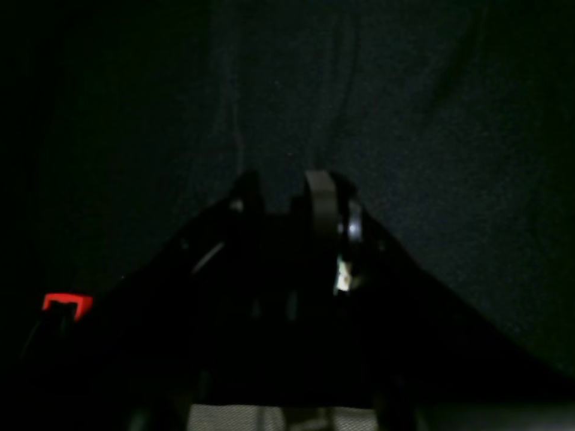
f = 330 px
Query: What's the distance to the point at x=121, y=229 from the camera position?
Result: 20.6 cm
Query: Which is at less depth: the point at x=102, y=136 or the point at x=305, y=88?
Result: the point at x=305, y=88
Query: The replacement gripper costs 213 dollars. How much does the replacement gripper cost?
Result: 213 dollars
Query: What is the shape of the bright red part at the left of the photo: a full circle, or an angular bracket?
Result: An angular bracket
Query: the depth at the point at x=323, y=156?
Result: 18.1 cm
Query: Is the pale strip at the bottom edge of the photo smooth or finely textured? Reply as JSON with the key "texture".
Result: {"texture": "finely textured"}
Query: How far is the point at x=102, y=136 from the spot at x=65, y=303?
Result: 11.2 cm
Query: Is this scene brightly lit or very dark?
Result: Very dark
